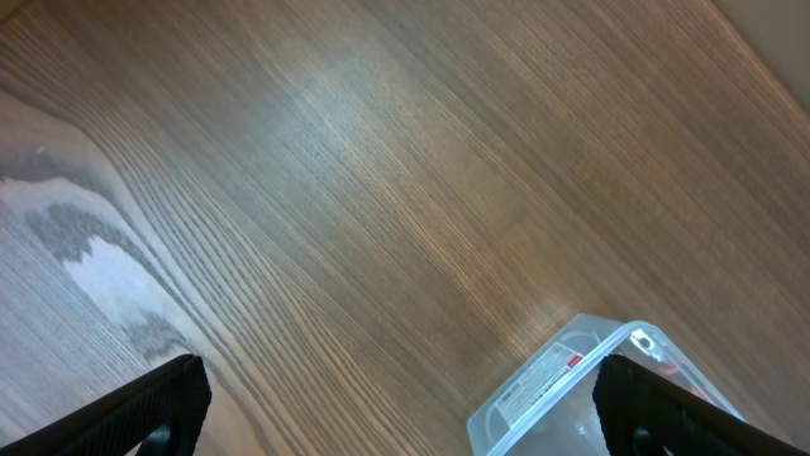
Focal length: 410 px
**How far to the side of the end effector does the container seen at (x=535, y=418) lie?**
Right 0.095 m.

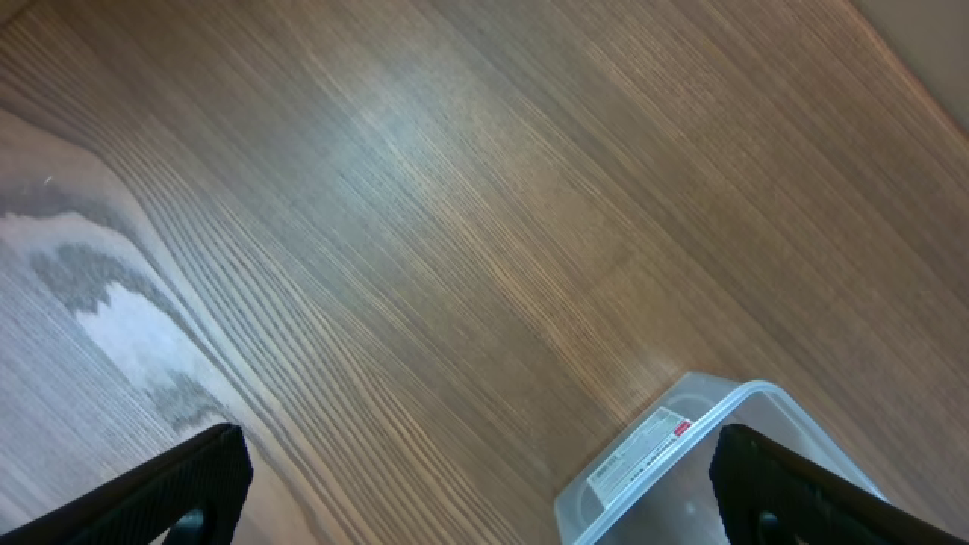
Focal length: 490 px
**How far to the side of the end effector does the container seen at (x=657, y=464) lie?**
Right 0.107 m.

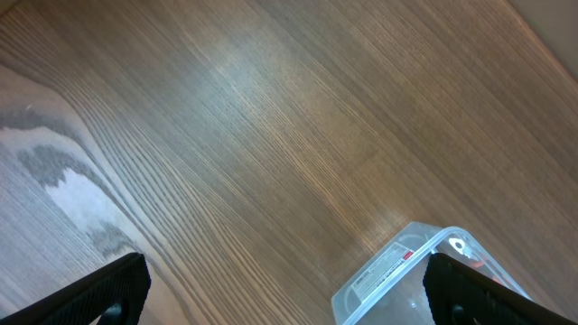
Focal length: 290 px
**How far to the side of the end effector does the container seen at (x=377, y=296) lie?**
Right 0.090 m.

